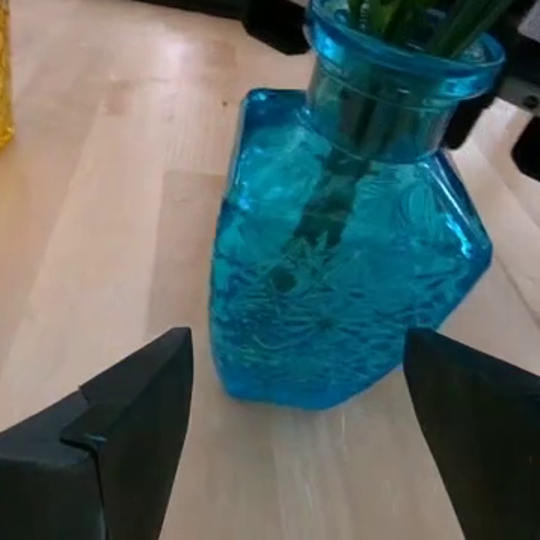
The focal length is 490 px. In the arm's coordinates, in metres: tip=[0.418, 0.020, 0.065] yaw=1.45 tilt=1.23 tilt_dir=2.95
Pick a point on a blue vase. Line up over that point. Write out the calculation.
Blue vase: pixel (343, 255)
Going straight down, the gripper lands at: (246, 503)
Gap right in the image ≈ 0.011 m
Gap up in the image ≈ 0.027 m
Image right, in the arm's axes = (cos(yaw), sin(yaw)) = (cos(1.45), sin(1.45)) = (0.121, 0.993)
Image up, in the arm's axes = (-sin(yaw), cos(yaw)) = (-0.993, 0.121)
Move = gap right × image right + gap up × image up = 0.011 × (0.121, 0.993) + 0.027 × (-0.993, 0.121) = (-0.025, 0.014) m
New position = tip + move = (0.418, 0.020) + (-0.025, 0.014) = (0.393, 0.034) m
Distance to move = √((-0.025)² + 0.014²) = 0.029 m
Lined up to begin with (within 0.02 m)? 0.029 ≥ 0.02, so no
